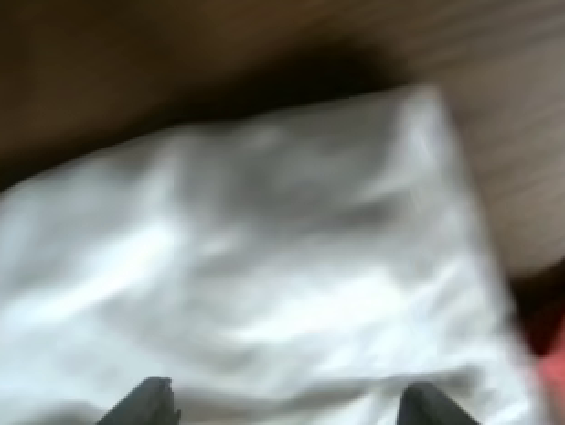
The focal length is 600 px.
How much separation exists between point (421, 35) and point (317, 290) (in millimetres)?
68

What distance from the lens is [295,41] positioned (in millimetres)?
129

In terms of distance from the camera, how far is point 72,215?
5.99 inches

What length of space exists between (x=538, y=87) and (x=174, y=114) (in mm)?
83

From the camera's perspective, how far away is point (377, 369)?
17.1cm

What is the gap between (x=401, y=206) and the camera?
142mm

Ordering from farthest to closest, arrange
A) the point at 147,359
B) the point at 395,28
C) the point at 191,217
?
the point at 147,359
the point at 191,217
the point at 395,28

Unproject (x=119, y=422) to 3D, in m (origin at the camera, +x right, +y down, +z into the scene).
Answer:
(-0.021, 0.027, 0.077)

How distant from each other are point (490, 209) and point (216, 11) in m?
0.080

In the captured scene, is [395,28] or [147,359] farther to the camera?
[147,359]

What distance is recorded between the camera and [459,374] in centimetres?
16.6

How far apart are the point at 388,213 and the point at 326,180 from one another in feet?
0.056

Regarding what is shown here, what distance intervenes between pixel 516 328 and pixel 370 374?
4.3 centimetres

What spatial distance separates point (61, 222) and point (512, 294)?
12.0cm

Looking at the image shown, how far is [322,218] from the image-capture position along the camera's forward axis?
14.4cm

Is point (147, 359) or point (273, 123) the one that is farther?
point (147, 359)

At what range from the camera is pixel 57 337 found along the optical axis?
0.171m

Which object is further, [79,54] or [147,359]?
[147,359]

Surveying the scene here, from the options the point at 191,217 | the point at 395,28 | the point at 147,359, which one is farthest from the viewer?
the point at 147,359

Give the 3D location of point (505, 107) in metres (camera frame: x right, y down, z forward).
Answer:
(0.050, -0.024, 0.132)

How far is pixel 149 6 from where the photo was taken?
0.418 feet

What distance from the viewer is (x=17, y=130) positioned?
0.146 meters

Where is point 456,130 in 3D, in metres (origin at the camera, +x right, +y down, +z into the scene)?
(0.040, -0.019, 0.136)
